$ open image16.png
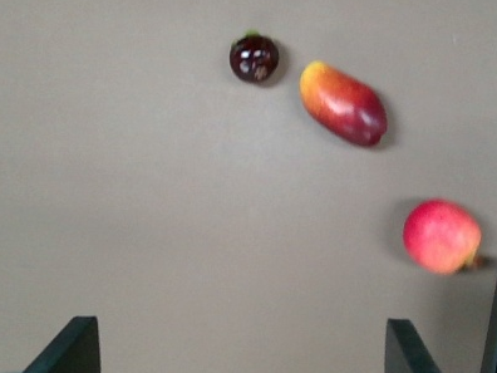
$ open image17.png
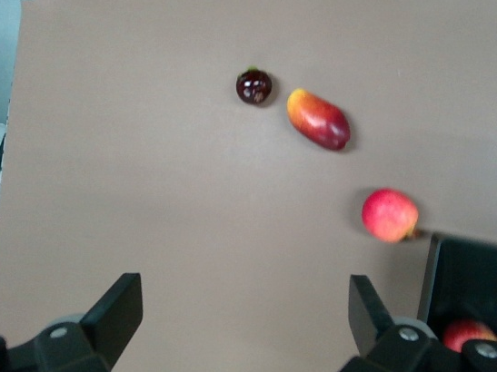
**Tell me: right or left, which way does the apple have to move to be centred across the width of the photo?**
left

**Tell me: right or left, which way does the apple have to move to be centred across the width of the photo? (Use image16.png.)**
left

